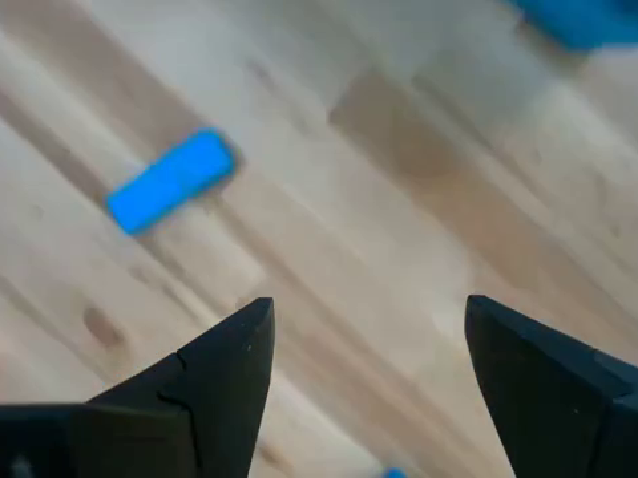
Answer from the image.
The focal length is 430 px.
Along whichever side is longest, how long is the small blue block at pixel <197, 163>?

about 7.9 cm

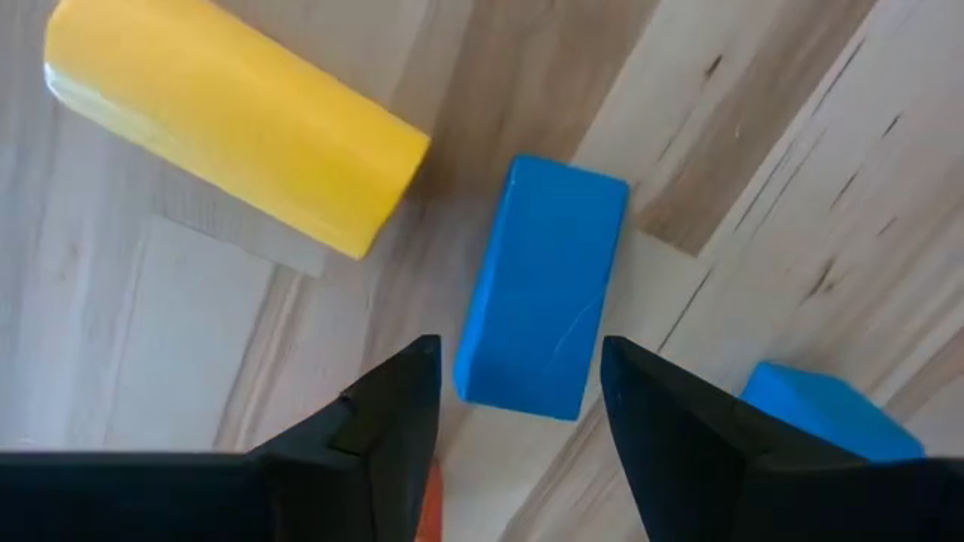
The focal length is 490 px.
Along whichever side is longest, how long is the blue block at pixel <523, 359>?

about 5.7 cm

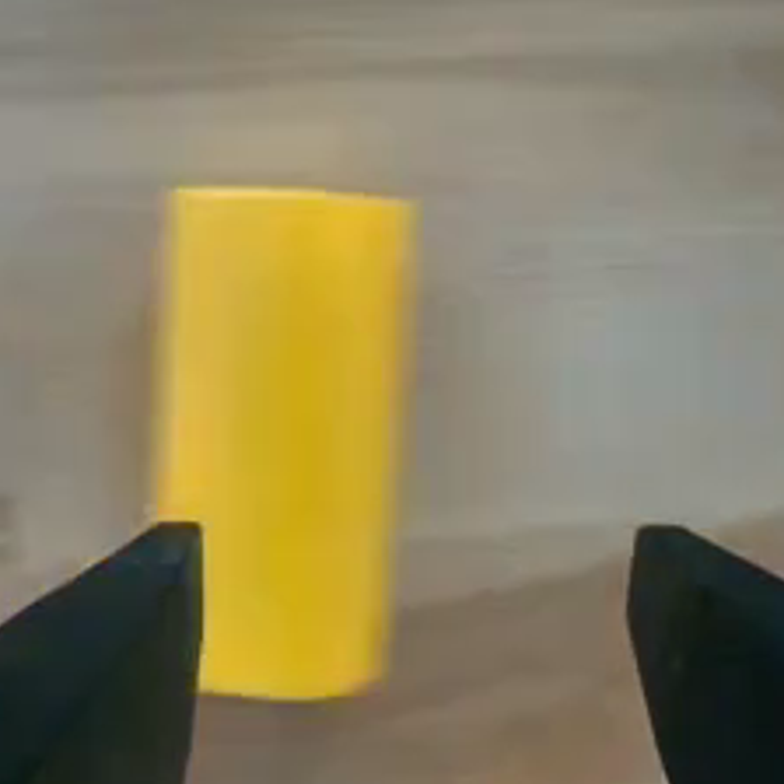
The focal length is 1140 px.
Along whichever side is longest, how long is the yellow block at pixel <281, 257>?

about 6.0 cm

